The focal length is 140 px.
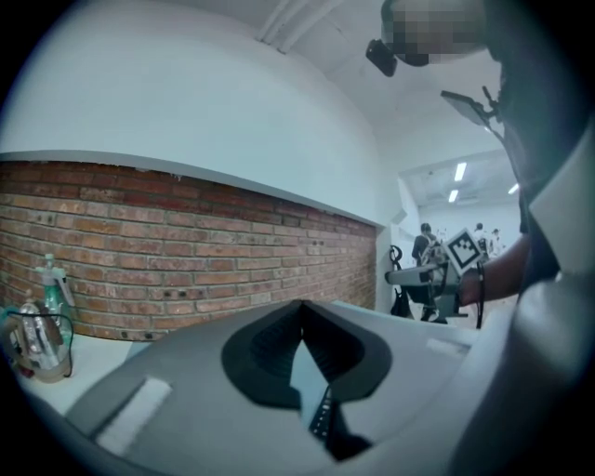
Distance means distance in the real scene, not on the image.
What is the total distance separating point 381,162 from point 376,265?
137.4 centimetres

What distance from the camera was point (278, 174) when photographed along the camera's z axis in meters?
0.594

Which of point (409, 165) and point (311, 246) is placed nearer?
point (311, 246)

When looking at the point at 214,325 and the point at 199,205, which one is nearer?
the point at 214,325

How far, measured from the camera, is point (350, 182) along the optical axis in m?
1.012

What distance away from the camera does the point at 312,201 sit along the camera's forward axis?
0.748 metres

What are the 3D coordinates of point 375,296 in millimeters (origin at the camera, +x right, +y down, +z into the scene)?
(934, 787, 1523)

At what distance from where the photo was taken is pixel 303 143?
715 mm

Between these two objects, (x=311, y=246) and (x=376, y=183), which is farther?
(x=376, y=183)

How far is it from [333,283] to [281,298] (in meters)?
0.452

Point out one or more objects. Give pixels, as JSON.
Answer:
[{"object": "calculator", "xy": [321, 416]}]

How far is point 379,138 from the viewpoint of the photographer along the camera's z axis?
65.59 inches

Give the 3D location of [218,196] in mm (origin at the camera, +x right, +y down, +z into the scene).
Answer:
(-345, -152, 544)

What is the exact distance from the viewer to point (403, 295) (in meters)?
1.103

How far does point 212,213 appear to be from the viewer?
1.726 feet

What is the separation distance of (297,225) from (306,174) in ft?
0.950

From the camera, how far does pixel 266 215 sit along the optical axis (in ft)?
2.267

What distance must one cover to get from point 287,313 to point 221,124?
2.157ft
